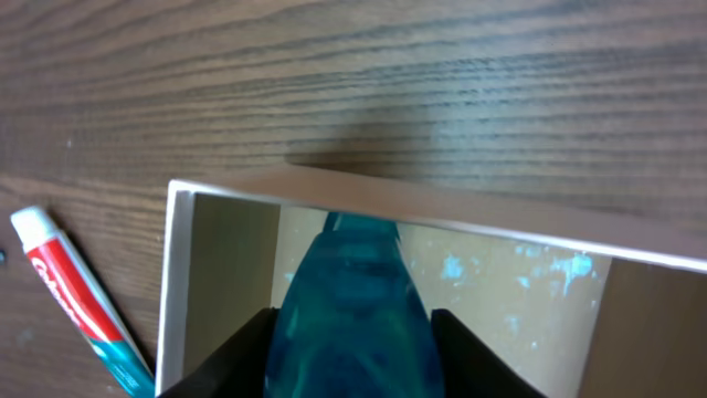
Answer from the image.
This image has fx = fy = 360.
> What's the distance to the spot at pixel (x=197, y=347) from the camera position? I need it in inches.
4.9 inches.
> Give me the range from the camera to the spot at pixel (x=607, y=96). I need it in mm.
178 millimetres.
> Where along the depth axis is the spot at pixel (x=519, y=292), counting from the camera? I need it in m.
0.194 metres.
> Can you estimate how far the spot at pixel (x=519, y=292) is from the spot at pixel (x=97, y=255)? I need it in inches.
10.1 inches.
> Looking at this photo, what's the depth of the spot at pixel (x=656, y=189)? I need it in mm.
181 millimetres.
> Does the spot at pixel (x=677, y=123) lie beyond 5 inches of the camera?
Yes.
